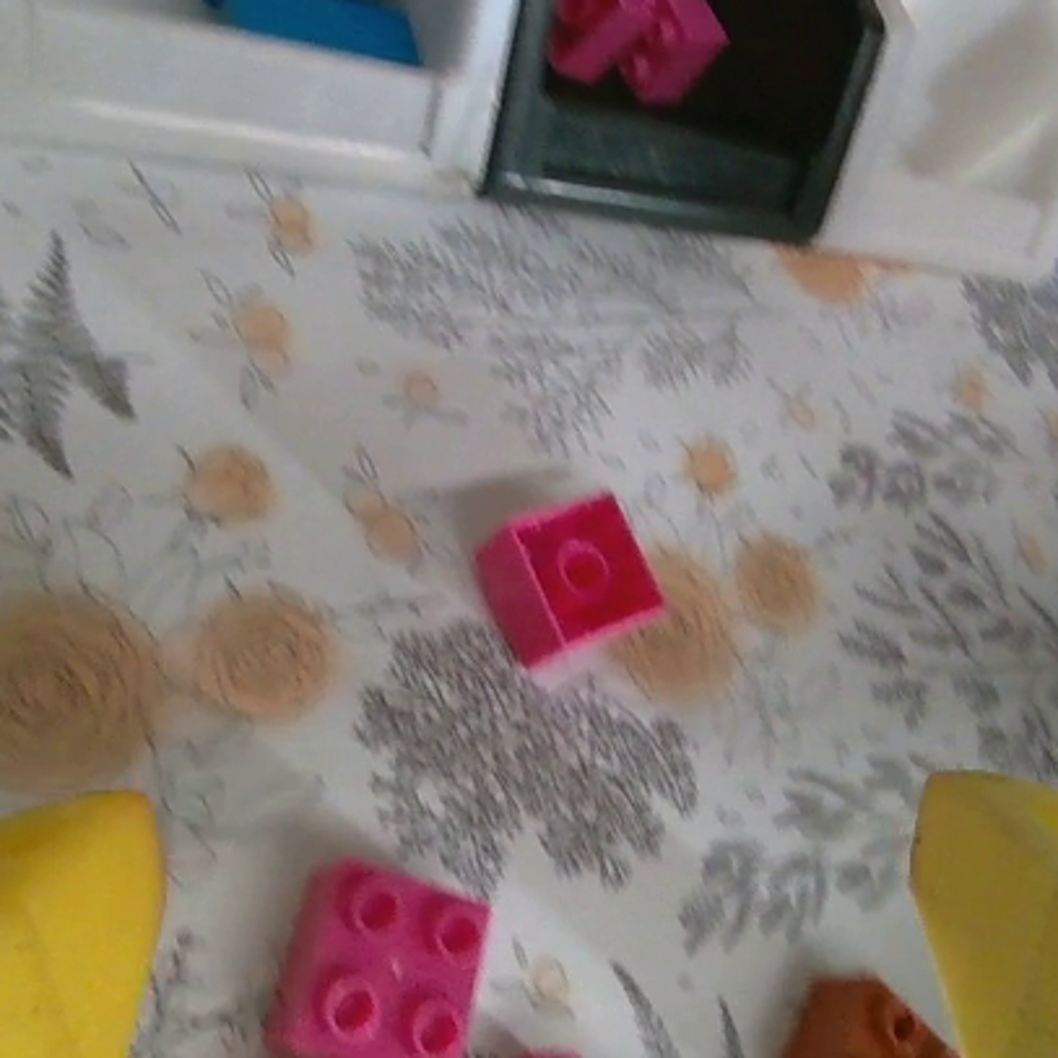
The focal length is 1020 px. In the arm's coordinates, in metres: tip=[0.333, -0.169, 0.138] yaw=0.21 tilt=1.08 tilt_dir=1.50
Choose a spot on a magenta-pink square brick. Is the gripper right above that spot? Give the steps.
Magenta-pink square brick: at (380, 978)
Spot straight below the gripper: (242, 960)
Error right in the picture ≈ 0.020 m
Error up in the picture ≈ -0.004 m
Picture right, in the arm's axes = (cos(yaw), sin(yaw)) = (cos(0.21), sin(0.21)) = (0.978, 0.208)
Picture up, in the arm's axes = (-sin(yaw), cos(yaw)) = (-0.208, 0.978)
Move = error right * picture right + error up * picture up = 0.020 * (0.978, 0.208) + (-0.004) * (-0.208, 0.978) = (0.020, 0.000) m
Target = tip + move = (0.333, -0.169) + (0.020, 0.000) = (0.353, -0.169) m
Length of the move = sqrt(0.020^2 + 0.000^2) = 0.02000 m
Lined up (within 0.02 m)? 0.02000 >= 0.02, so no
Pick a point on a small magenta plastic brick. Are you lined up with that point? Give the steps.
Small magenta plastic brick: at (684, 37)
Spot straight below the gripper: (242, 960)
Error right in the picture ≈ 0.097 m
Error up in the picture ≈ 0.273 m
Picture right, in the arm's axes = (cos(yaw), sin(yaw)) = (cos(0.21), sin(0.21)) = (0.978, 0.208)
Picture up, in the arm's axes = (-sin(yaw), cos(yaw)) = (-0.208, 0.978)
Move = error right * picture right + error up * picture up = 0.097 * (0.978, 0.208) + 0.273 * (-0.208, 0.978) = (0.038, 0.287) m
Target = tip + move = (0.333, -0.169) + (0.038, 0.287) = (0.371, 0.118) m
Length of the move = sqrt(0.038^2 + 0.287^2) = 0.290 m
Lined up (within 0.02 m)? 0.290 >= 0.02, so no
